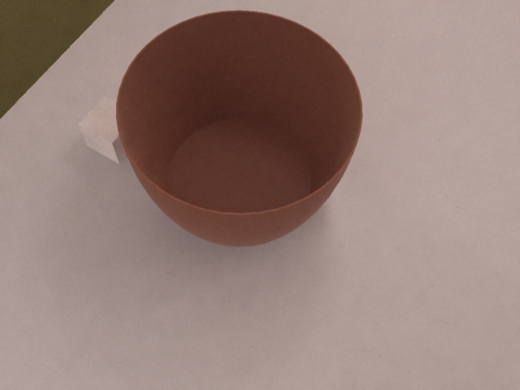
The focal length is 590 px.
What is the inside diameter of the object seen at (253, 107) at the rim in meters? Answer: 0.229 metres
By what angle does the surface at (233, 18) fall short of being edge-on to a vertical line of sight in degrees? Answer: 1°
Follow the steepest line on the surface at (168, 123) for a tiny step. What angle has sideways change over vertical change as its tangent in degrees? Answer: 18°
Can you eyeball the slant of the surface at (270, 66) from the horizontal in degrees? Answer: 79°
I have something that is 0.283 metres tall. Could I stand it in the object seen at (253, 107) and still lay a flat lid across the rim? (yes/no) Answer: no
